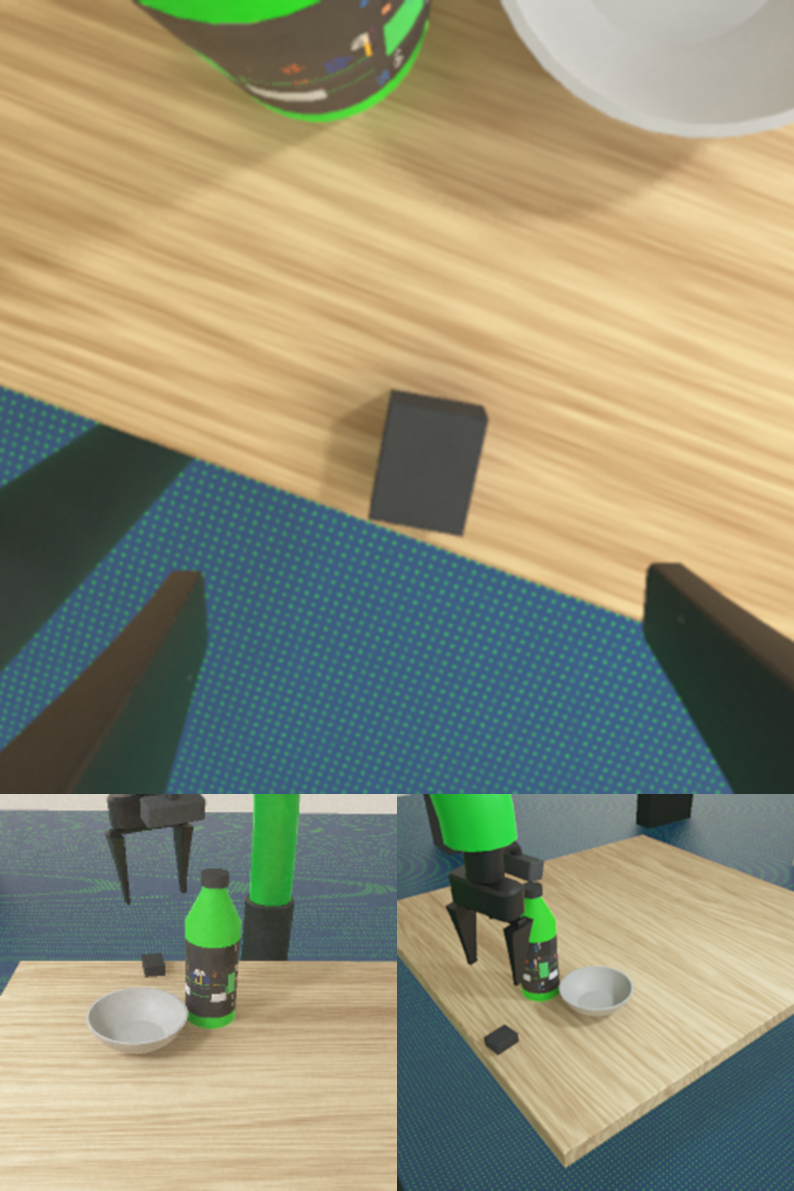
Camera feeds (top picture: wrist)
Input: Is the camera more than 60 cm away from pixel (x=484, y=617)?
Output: yes
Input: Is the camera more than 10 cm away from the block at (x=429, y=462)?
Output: yes
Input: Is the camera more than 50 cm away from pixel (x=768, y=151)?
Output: no
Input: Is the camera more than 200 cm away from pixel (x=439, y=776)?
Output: no
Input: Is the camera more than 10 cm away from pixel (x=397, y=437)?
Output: yes
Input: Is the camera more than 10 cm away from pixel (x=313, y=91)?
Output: yes
